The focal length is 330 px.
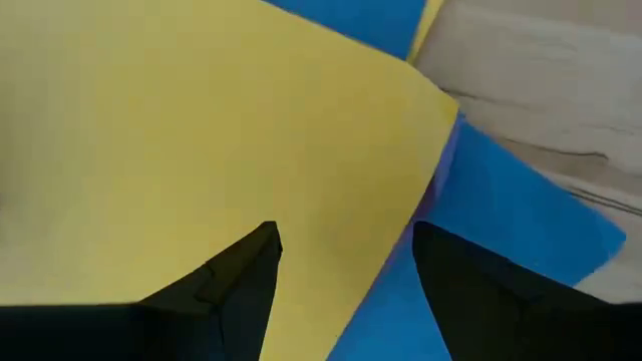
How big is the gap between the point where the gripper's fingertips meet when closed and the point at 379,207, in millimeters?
25

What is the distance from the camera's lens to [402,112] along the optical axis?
118 mm

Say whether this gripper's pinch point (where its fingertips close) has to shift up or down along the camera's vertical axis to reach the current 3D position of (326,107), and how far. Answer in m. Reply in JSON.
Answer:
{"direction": "up", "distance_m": 0.047}

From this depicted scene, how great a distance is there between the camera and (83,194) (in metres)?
0.169

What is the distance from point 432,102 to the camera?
0.115 m

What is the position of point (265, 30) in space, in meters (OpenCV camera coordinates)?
(-0.021, -0.058, 0.126)

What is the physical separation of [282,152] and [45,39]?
130mm

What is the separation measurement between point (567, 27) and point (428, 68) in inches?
1.65

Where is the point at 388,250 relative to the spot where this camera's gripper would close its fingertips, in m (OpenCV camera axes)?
(0.018, 0.009, 0.022)

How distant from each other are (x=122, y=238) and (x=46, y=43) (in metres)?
0.101

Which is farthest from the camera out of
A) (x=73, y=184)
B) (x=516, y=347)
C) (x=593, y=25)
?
(x=73, y=184)

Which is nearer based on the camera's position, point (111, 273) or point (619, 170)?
point (619, 170)

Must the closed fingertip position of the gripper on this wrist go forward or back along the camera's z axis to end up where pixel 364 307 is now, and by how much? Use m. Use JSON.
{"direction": "forward", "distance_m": 0.031}

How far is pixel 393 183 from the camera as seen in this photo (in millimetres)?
125

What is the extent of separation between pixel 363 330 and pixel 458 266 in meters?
0.081

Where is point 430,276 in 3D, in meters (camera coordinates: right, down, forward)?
(0.032, 0.027, 0.093)

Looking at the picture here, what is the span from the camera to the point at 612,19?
0.319 feet

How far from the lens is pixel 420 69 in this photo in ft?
0.376

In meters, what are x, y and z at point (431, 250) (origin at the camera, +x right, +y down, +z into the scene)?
(0.032, 0.019, 0.091)

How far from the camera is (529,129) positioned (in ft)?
0.361

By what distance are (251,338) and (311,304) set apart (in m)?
0.074

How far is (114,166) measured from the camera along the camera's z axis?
0.160 m

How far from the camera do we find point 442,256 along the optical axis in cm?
8.5

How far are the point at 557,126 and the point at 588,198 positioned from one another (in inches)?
1.06

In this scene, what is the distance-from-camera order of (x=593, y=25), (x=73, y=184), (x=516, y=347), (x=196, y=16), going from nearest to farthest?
(x=516, y=347)
(x=593, y=25)
(x=196, y=16)
(x=73, y=184)

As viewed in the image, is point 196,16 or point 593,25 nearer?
point 593,25

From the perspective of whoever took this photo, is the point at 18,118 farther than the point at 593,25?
Yes
